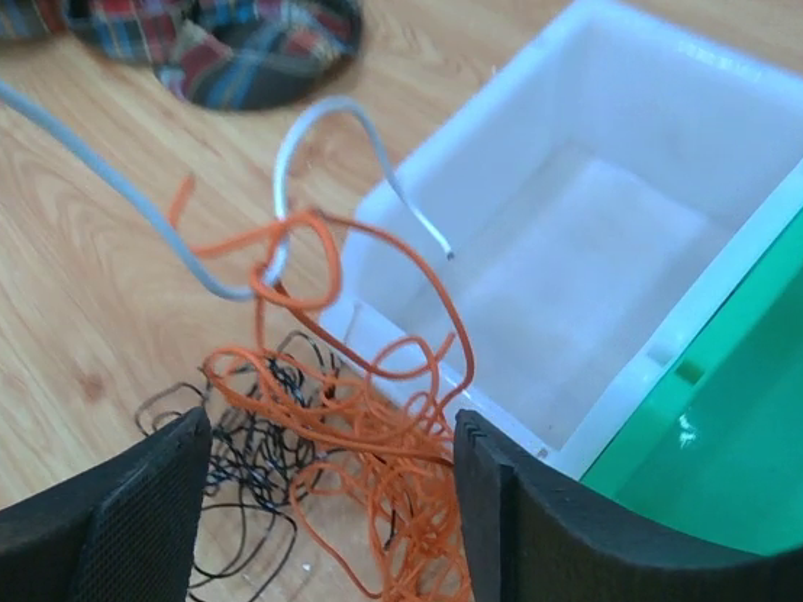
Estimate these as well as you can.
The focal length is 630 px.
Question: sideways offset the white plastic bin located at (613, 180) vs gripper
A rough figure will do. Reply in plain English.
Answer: Measured left/right from the fingertips, the white plastic bin located at (613, 180) sits 13 cm to the right.

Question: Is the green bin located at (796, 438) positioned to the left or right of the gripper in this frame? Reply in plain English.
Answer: With respect to the fingers, the green bin located at (796, 438) is located on the right.

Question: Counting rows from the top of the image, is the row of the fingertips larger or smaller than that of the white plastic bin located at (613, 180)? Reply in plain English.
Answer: The row number is larger for the fingertips.

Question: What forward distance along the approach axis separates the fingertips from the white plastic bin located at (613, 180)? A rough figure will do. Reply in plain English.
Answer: The forward distance from the fingertips along the tool axis to the white plastic bin located at (613, 180) is 18 cm.

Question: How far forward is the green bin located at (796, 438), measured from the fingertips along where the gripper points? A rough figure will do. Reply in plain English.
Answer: Along the tool axis, the green bin located at (796, 438) sits beyond the tool tip by 5 cm.

